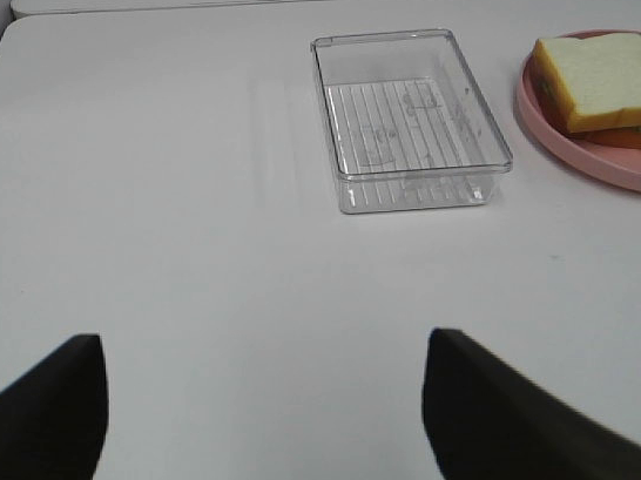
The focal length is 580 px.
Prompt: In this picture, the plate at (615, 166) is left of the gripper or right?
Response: To reach the plate at (615, 166), the hand has to go right.

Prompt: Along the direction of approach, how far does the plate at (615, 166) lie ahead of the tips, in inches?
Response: The fingertips would draw even with the plate at (615, 166) after a forward move of 13.4in.

